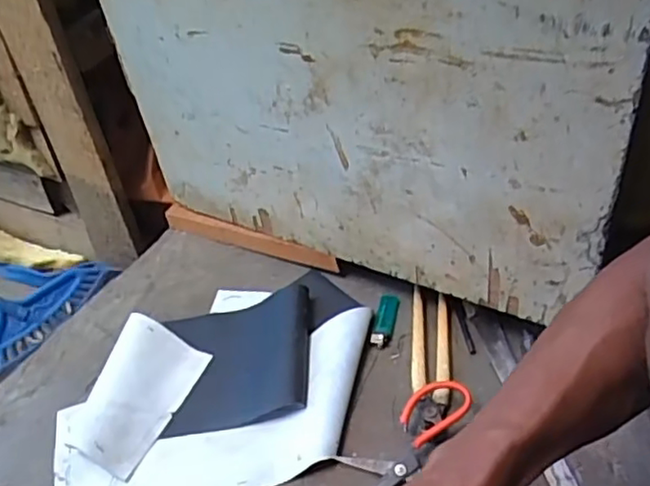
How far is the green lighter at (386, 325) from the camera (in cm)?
81.4
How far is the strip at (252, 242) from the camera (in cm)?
94.5
